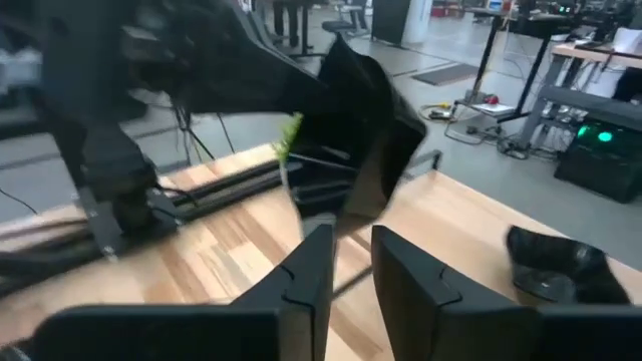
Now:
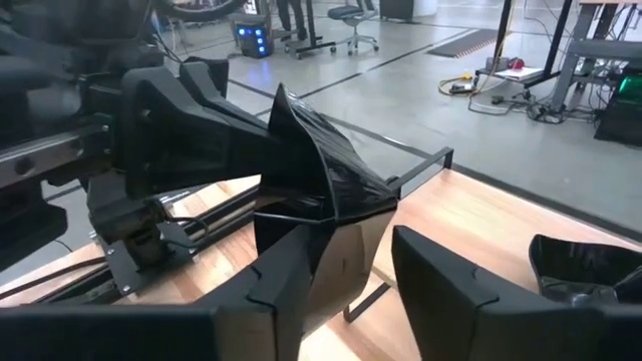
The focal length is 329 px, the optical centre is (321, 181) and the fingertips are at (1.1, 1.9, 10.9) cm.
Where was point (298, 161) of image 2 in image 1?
[338, 110]
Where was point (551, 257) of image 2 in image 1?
[524, 246]
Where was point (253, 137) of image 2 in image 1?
[306, 77]
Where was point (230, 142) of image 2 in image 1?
[286, 77]
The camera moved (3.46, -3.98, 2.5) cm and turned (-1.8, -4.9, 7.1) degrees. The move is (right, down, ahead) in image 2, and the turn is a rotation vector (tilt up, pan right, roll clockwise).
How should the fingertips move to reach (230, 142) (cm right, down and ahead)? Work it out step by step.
Same point in image 1: (286, 77)
Lens distortion: small
Corrected for the turn = (286, 77) rotated by (1.8, 4.9, -7.1) degrees = (301, 70)
Shift in y = 70 − 142 = -72 px
Pixels from centre = 70 − 181 = -111 px
Depth = (focal length × move down − pixels from centre × move ahead) ÷ shift = (329 × (-3.98) − (-111) × 2.5) ÷ (-72) = (-1309.42 − (-277.5)) ÷ (-72) = -1031.92 ÷ (-72) = 14.3 cm
Right of the camera = (x − centre x) × depth ÷ focal length = (230 − 321) × 14.3 ÷ 329 = -4.0 cm
Down from the camera = (y − centre y) × depth ÷ focal length = (142 − 181) × 14.3 ÷ 329 = -1.7 cm
From the fingertips = (right, down, depth) − fingertips = (-4.0, -1.7, 14.3) − (1.1, 1.9, 10.9) = (-5.1, -3.6, 3.4) cm
Would closing now pinch that exact spot? no
